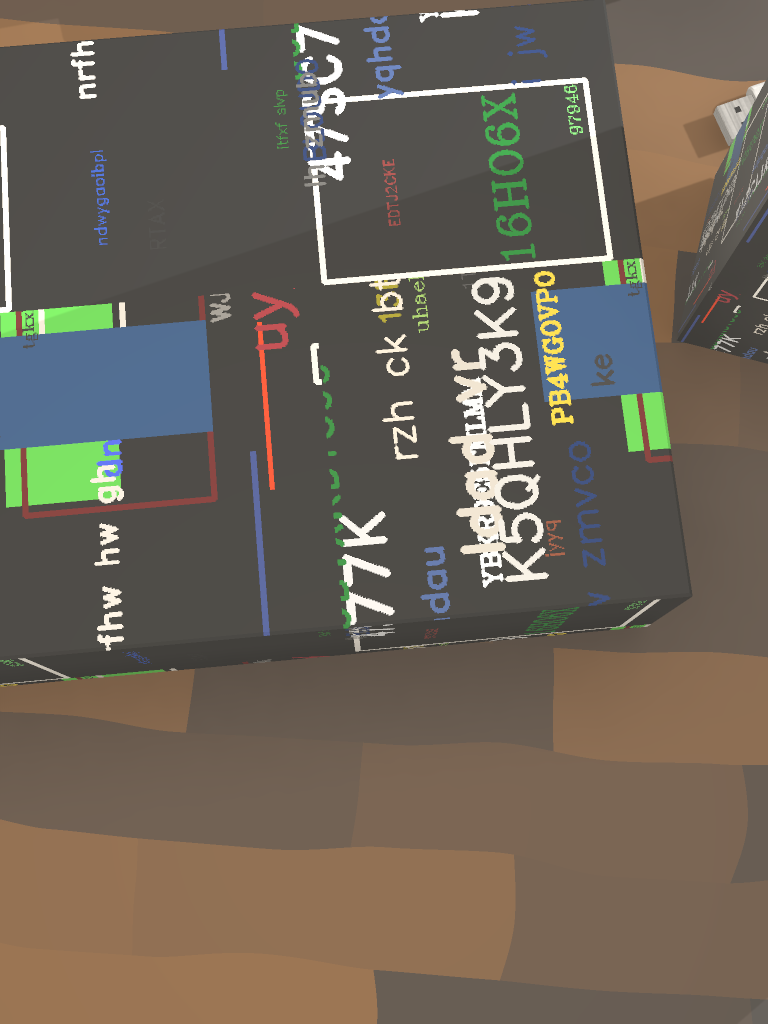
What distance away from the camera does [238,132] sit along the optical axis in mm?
344

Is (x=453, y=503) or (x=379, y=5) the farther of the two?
(x=379, y=5)

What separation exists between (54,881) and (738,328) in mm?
244

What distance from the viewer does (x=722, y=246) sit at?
0.35 meters

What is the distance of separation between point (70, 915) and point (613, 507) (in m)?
0.18

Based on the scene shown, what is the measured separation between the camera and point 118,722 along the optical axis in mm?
366

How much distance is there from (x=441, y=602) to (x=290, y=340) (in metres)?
0.08

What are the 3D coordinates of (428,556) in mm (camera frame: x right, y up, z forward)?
(11, -11, 319)

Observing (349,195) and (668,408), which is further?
(668,408)

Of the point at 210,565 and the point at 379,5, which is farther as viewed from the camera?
the point at 379,5

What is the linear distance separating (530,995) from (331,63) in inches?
10.01

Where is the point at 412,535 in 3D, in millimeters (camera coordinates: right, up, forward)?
(7, -6, 320)

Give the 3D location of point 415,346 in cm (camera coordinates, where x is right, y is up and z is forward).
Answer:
(0.8, 4.2, 33.1)

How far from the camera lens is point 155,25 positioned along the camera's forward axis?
1.357 ft

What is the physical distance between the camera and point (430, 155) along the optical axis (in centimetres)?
34.3

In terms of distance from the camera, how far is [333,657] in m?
0.37

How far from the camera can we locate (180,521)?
32.1cm

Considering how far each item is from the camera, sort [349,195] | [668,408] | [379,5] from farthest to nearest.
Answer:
1. [379,5]
2. [668,408]
3. [349,195]

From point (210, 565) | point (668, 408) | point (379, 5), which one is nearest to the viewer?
point (210, 565)

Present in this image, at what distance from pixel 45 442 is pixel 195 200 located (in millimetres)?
74

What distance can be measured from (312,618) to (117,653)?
0.05 metres

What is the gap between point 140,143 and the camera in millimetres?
343

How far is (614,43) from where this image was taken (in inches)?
16.26
